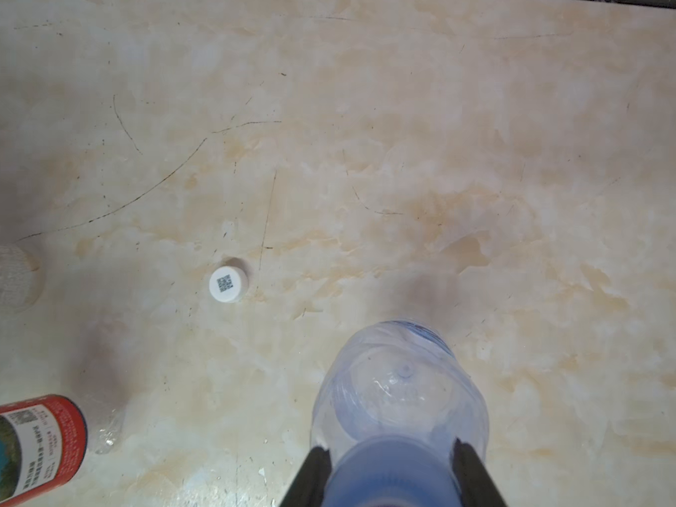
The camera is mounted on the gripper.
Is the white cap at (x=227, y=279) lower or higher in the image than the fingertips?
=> higher
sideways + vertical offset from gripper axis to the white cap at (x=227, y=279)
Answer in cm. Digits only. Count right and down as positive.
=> [-13.9, 4.5]
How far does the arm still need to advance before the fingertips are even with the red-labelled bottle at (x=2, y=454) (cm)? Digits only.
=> 7.1
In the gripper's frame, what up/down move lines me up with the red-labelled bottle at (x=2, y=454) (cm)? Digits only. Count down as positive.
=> 9.4
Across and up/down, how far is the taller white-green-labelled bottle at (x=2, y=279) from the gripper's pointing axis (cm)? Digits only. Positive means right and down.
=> [-31.7, 3.9]
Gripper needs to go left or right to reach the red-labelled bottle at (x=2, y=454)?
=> left
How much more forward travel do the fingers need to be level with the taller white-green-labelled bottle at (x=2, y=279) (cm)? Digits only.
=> 17.7
